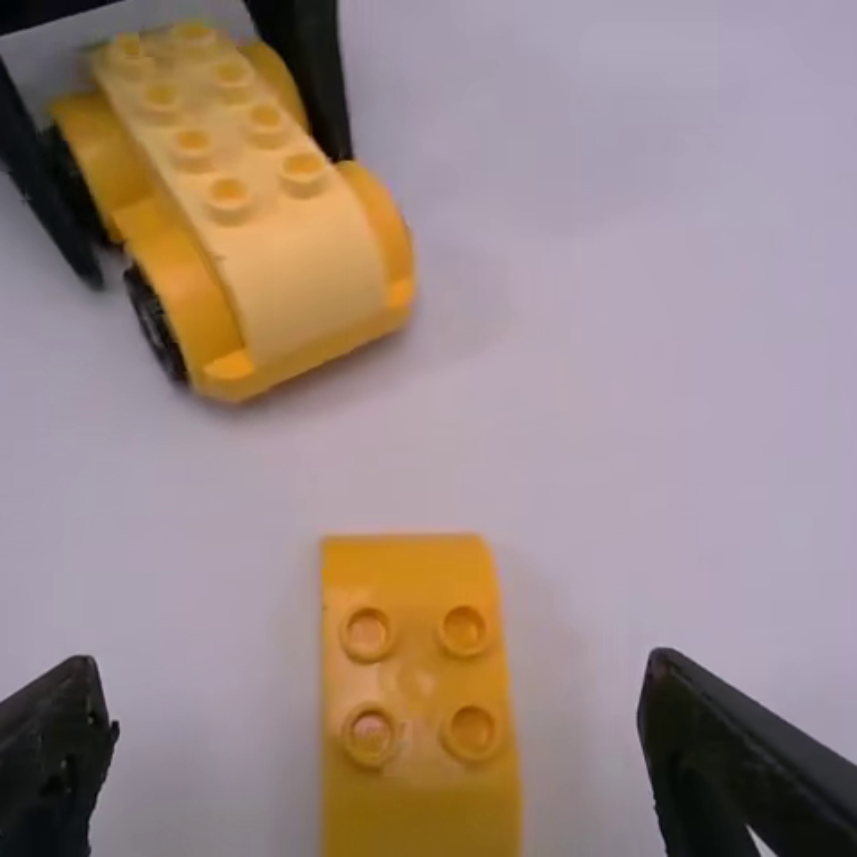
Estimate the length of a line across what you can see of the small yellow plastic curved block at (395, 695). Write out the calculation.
Physical span ≈ 3.0 cm
Endpoints: (322, 695), (509, 695)
Span in pixels = 509 - 322 = 187 px
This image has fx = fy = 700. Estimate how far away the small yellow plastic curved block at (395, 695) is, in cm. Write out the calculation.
Depth = focal length · physical span / span in pixels = 700 · 3.0 / 187 = 11.2 cm
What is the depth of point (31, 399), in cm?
16.0
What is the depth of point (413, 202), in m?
0.196
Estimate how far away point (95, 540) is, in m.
0.146
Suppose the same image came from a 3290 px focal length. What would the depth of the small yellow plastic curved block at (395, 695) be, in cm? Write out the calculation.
Depth = focal length · physical span / span in pixels = 3290 · 3.0 / 187 = 52.8 cm
